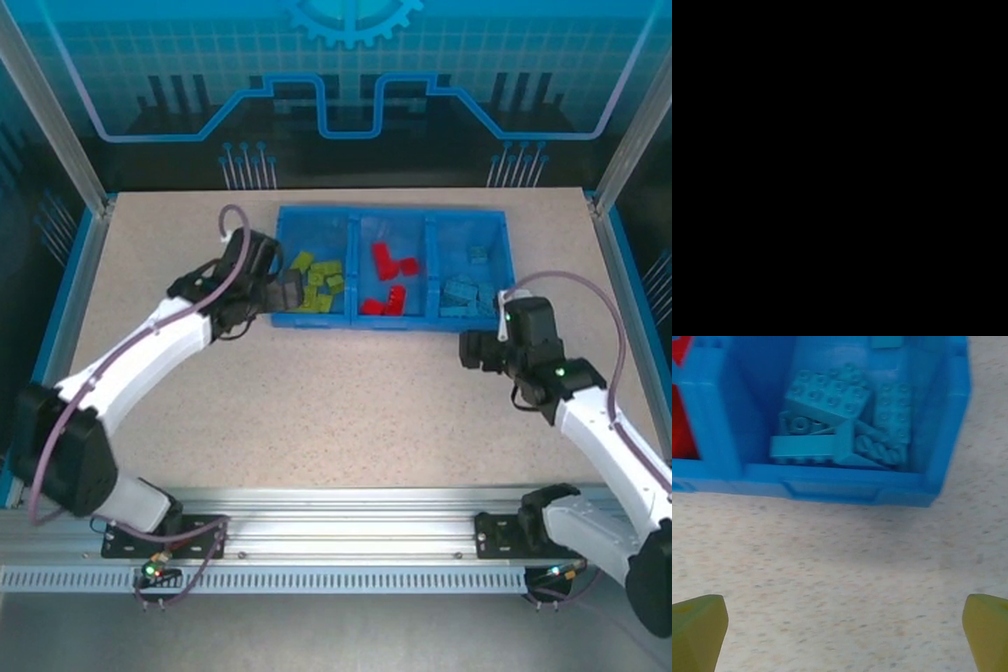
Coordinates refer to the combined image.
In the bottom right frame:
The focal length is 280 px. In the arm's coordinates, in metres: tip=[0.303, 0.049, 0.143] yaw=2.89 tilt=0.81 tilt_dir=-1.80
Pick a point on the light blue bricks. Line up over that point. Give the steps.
Light blue bricks: at (839, 420)
Spot straight below the gripper: (848, 608)
Error right in the image ≈ -0.005 m
Error up in the image ≈ 0.145 m
Image right, in the arm's axes = (cos(yaw), sin(yaw)) = (cos(2.89), sin(2.89)) = (-0.969, 0.249)
Image up, in the arm's axes = (-sin(yaw), cos(yaw)) = (-0.249, -0.969)
Move = error right * image right + error up * image up = -0.005 * (-0.969, 0.249) + 0.145 * (-0.249, -0.969) = (-0.031, -0.142) m
Goal = tip + move = (0.303, 0.049) + (-0.031, -0.142) = (0.272, -0.093) m
Length of the move = sqrt((-0.031)^2 + (-0.142)^2) = 0.145 m
Already lined up (within 0.02 m)? 0.145 >= 0.02, so no
